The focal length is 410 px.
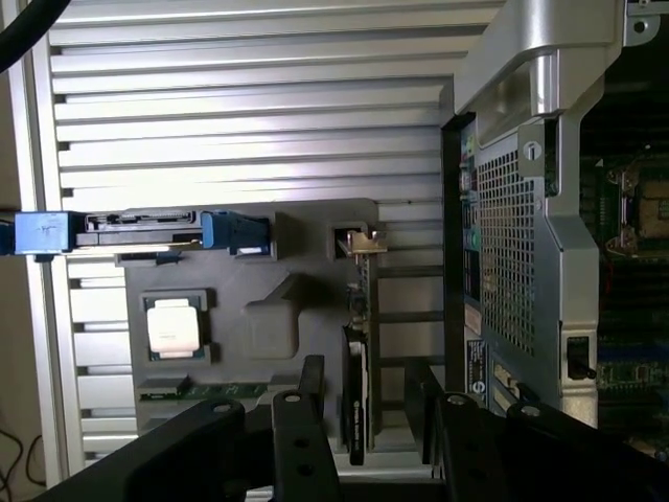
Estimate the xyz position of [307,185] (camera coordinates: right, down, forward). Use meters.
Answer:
(-0.022, -0.060, 0.352)

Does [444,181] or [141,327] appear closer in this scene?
[444,181]

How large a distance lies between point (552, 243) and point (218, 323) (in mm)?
271

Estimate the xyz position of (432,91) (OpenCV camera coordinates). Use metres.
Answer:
(0.082, -0.137, 0.341)

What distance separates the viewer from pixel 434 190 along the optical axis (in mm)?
350

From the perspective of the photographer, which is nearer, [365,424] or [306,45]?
[365,424]

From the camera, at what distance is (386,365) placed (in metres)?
0.363

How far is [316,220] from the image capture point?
349 millimetres

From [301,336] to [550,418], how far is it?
0.892 feet

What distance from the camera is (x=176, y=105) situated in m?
0.346

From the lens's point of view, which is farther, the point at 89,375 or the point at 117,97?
the point at 89,375

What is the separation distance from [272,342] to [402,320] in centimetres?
17.4

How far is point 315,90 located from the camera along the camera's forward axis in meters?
0.344

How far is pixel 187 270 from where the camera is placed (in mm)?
355

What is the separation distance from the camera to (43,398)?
367 millimetres

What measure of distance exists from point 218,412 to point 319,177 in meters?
0.274

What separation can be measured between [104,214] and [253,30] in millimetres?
219

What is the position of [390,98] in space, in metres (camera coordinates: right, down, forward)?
(0.048, -0.132, 0.345)

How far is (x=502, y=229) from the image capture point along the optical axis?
0.251 meters

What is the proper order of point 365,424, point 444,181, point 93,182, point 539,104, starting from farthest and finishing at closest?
point 93,182
point 444,181
point 365,424
point 539,104

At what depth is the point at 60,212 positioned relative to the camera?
193 millimetres

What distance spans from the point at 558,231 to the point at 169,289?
0.299 m

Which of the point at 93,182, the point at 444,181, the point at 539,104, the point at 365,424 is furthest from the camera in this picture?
the point at 93,182
